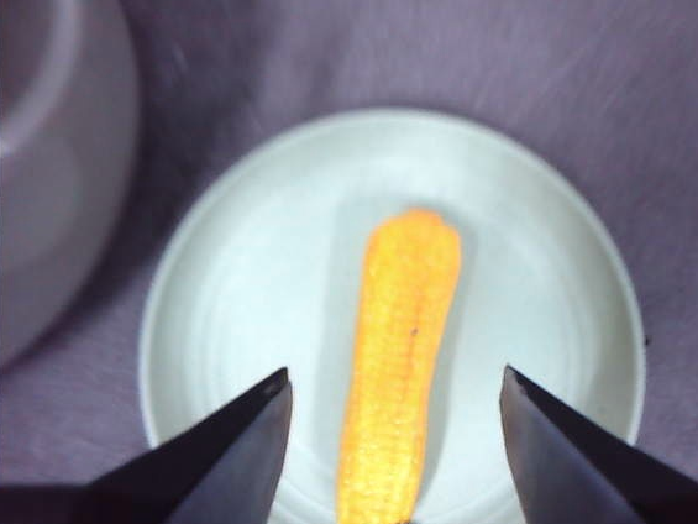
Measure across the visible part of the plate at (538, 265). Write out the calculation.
Actual size ~ 20.2 cm
Edges: (140, 340), (643, 340)
Size in pixels = 643 - 140 = 503 px
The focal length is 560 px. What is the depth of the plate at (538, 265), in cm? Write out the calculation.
Distance = focal length * actual size / size in pixels = 560 * 20.2 / 503 = 22.5 cm
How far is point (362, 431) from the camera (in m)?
0.208
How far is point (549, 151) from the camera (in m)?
0.262
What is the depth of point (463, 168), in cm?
24.4
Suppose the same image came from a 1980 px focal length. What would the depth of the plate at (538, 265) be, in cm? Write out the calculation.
Distance = focal length * actual size / size in pixels = 1980 * 20.2 / 503 = 79.5 cm
